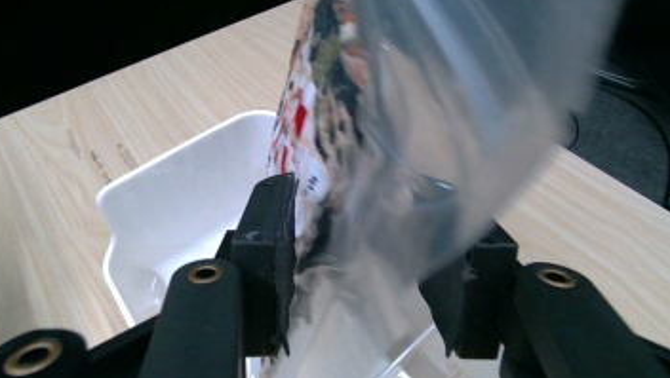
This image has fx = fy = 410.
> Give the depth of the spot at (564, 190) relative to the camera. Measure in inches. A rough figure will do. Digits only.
14
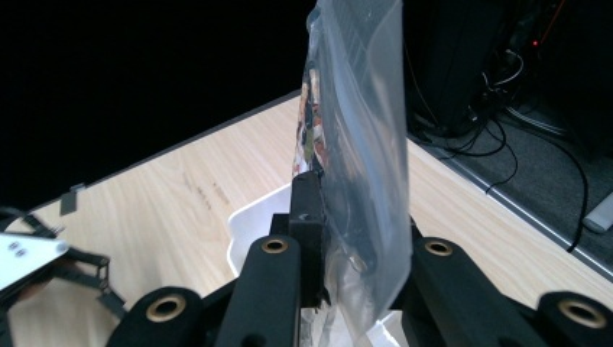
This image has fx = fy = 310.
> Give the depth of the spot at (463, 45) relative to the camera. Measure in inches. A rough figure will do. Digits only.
46
